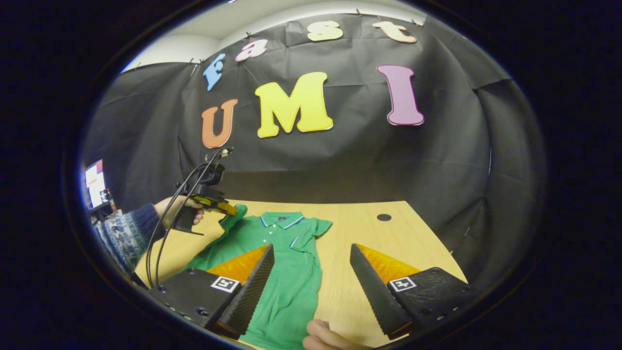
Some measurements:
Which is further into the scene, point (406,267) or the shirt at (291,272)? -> the shirt at (291,272)
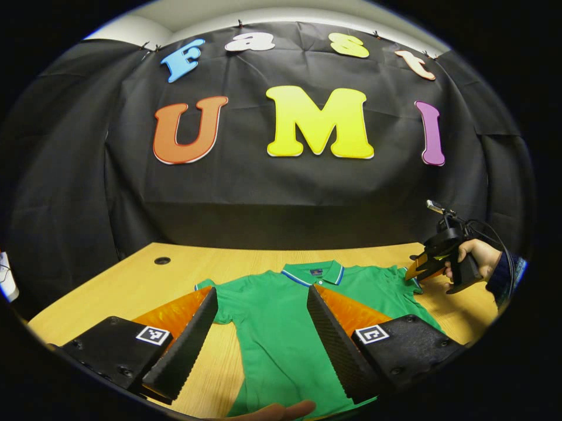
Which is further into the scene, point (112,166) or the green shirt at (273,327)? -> point (112,166)
